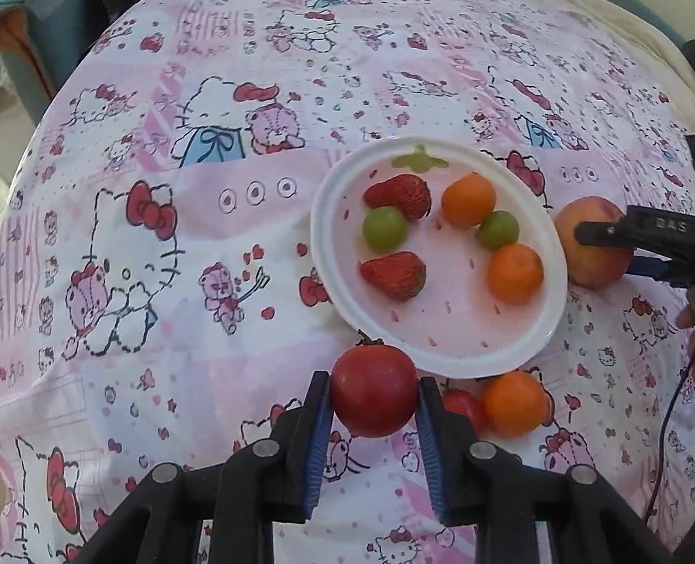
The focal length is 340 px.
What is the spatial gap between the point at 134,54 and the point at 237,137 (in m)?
0.196

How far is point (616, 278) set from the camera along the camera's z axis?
0.743ft

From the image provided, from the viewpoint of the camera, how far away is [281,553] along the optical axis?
149mm

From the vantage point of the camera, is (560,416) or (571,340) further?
(571,340)

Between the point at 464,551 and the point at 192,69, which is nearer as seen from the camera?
the point at 464,551

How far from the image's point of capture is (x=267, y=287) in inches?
8.61

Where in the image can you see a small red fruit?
(463, 412)

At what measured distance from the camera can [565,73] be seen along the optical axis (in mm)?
386

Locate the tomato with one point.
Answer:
(373,389)

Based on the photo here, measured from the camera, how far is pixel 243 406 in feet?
0.582

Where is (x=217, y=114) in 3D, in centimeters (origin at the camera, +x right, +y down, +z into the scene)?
(-11.8, -14.9, 26.1)

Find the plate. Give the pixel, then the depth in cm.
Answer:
[555, 309], 21.7 cm

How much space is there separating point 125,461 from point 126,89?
318mm

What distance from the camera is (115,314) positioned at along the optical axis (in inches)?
7.30

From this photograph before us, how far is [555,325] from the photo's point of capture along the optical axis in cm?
20.8

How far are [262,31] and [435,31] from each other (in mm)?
235

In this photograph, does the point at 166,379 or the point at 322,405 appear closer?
the point at 322,405

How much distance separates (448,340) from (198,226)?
7.62 inches

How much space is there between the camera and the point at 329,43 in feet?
1.089

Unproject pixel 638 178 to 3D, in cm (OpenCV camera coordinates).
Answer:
(36.5, -14.1, 30.1)
